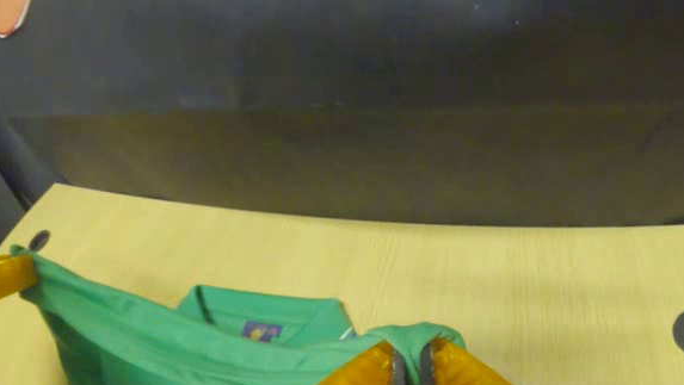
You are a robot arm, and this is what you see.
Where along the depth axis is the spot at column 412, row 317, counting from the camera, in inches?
Close to 11.8 inches.
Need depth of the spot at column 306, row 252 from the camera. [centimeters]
The depth is 38.5 centimeters.
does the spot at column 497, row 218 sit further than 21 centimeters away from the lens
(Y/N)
Y.
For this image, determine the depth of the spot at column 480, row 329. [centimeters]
Estimated at 27.5 centimeters.
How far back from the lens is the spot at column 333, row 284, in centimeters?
About 34.7 centimeters.
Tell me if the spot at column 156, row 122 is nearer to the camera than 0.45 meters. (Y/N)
Y.
